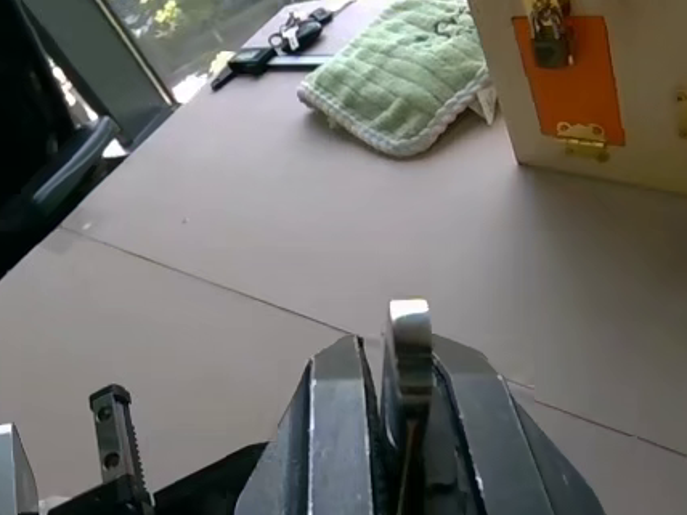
1. how much deeper in the frame is the surface at [10, 273] than the surface at [543, 185]
Give it in inches. Reply in plain English.
About 9.7 inches further away.
2. Depth estimate for the surface at [538, 61], please. Give it in inches. Reply in plain English.
I'd estimate 12.6 inches.
3. How far is the surface at [670, 29] from where the picture was taken in inches? Reply in plain English.
It's about 10.4 inches away.
4. Distance between the surface at [583, 356] and the surface at [543, 185] please
Give it in inches. Reply in plain English.
Around 4.9 inches.
5. What's the camera's distance to the surface at [583, 356] in inches? Reply in plain English.
That's 11.1 inches.
6. The surface at [599, 71]: more than 20 inches from the lens or not?
No.
